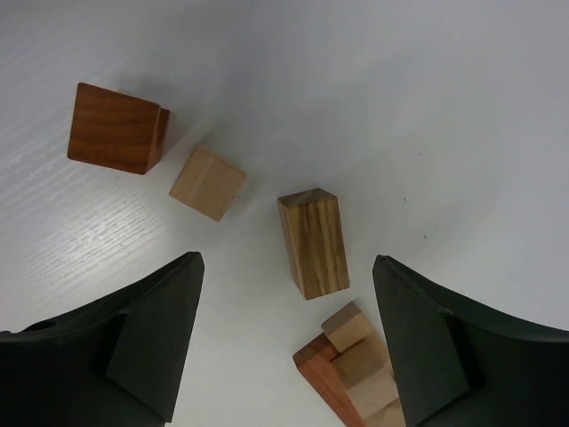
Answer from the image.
**Question:** Seen from the camera, which is farther off, the spot at pixel 129,392 or the spot at pixel 534,188?
**Answer:** spot at pixel 534,188

**Question:** Seen from the camera, which is farther off, the spot at pixel 161,351 or the spot at pixel 196,15?
**Answer:** spot at pixel 196,15

**Question:** Seen from the camera, which is farther off, the spot at pixel 173,26 or the spot at pixel 484,262?
**Answer:** spot at pixel 484,262

